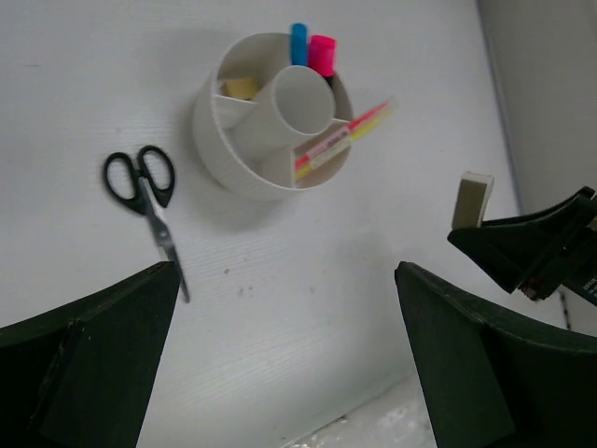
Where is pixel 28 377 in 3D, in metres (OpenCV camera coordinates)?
(-0.052, 0.028, 0.069)

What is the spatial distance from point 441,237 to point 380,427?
282 mm

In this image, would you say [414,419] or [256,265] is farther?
[414,419]

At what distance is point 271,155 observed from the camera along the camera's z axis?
351 mm

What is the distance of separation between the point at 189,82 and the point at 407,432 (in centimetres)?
51.4

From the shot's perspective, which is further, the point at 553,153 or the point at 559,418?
the point at 553,153

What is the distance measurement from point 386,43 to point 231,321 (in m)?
0.450

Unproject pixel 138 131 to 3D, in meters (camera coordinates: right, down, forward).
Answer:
(-0.158, -0.095, 0.352)

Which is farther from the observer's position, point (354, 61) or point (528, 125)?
point (528, 125)

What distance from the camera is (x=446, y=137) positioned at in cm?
58.9

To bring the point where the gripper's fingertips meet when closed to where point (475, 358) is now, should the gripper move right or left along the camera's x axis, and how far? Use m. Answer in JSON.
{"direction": "right", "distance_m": 0.047}

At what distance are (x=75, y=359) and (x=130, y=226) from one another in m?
0.282

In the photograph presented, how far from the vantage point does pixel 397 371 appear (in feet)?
1.616

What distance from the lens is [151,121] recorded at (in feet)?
1.178

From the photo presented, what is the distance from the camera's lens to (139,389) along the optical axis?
0.115 m

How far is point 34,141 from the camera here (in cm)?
30.9

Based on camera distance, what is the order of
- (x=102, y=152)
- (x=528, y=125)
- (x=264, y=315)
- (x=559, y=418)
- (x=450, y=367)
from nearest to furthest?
(x=559, y=418)
(x=450, y=367)
(x=102, y=152)
(x=264, y=315)
(x=528, y=125)

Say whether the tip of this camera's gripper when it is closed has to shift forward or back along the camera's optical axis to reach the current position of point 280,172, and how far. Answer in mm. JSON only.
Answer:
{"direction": "forward", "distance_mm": 197}

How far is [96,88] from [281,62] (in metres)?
0.174

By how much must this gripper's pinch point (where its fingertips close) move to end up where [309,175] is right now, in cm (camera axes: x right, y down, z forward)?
(1.4, -7.0, 21.8)

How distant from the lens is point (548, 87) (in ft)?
2.185

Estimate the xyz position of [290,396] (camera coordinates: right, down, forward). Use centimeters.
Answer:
(-1.2, 18.8, 40.9)

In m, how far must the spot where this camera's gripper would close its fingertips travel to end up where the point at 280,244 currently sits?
0.271

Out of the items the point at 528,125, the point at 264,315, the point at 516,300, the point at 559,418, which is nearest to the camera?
the point at 559,418

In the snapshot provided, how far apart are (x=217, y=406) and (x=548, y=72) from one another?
772mm

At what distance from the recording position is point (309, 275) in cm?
43.5

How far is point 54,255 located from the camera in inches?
12.17
